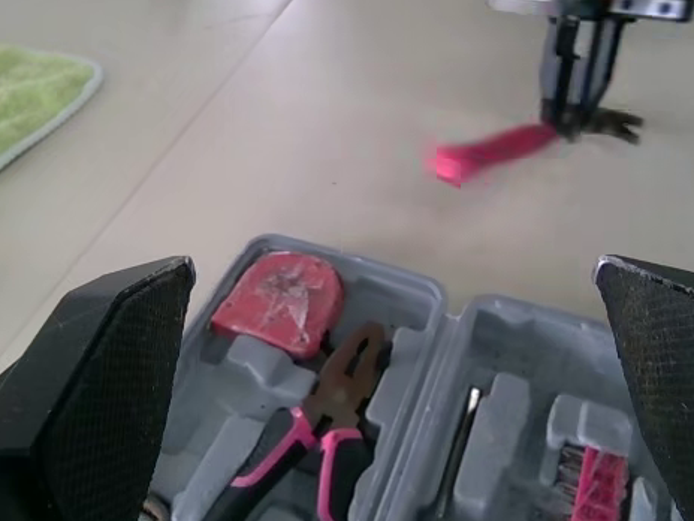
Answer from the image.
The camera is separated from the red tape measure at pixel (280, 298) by 31.1 cm.
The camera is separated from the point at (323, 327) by 30.2 cm.
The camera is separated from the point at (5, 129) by 44.3 cm.
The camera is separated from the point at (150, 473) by 8.2 cm.
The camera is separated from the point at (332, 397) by 27.8 cm.
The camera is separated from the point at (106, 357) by 6.7 cm.
